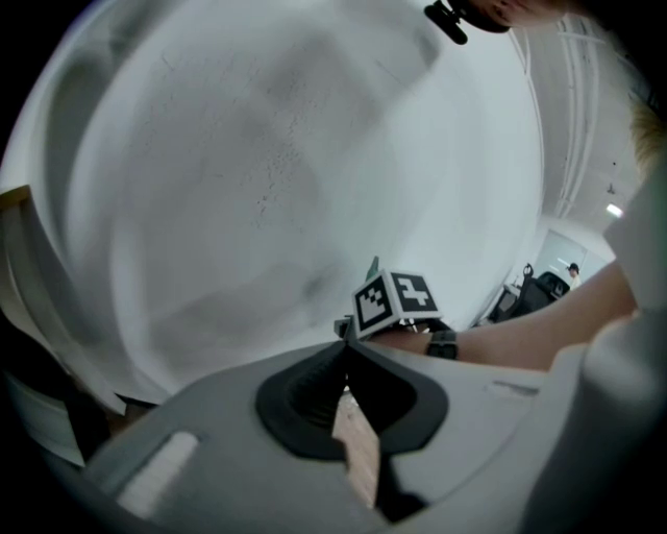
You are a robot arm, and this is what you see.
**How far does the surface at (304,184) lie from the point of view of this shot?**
Roughly 0.19 meters from the viewpoint.

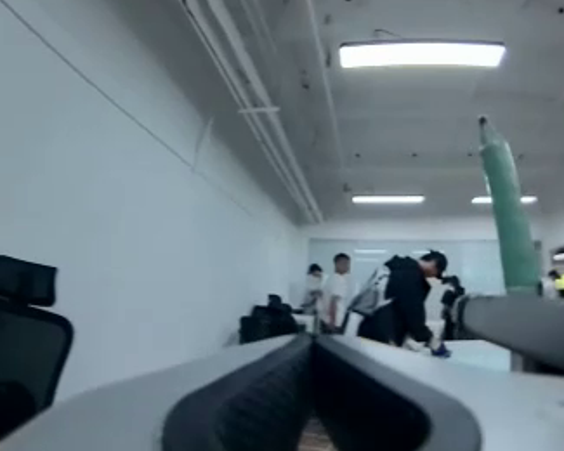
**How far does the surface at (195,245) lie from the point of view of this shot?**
Roughly 2.27 meters from the viewpoint.

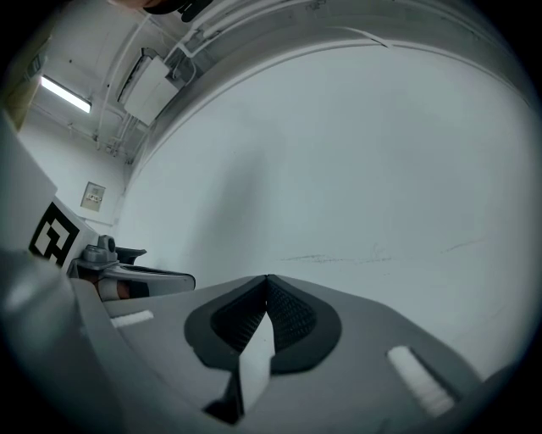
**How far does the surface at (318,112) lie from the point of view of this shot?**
Roughly 0.28 meters from the viewpoint.

